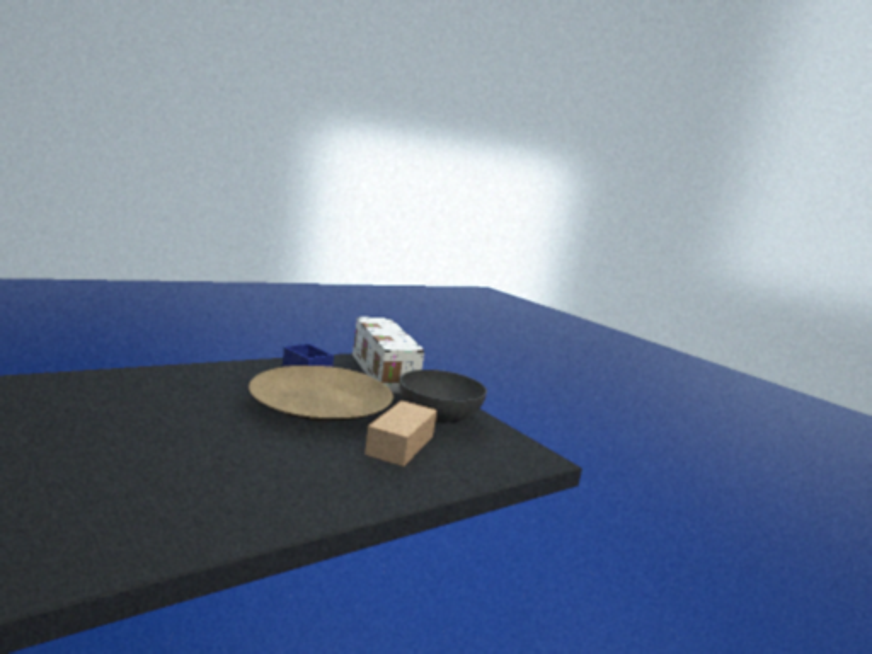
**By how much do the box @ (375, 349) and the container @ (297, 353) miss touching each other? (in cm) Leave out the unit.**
6

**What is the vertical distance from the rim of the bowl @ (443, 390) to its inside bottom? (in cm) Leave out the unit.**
4

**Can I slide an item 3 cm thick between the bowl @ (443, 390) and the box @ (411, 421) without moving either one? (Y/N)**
N

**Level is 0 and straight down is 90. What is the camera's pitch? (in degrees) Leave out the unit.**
14

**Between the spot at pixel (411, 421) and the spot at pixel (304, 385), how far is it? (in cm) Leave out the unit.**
24

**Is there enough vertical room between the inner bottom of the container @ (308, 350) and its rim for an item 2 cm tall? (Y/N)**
Y

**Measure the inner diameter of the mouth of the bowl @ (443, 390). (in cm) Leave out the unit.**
13

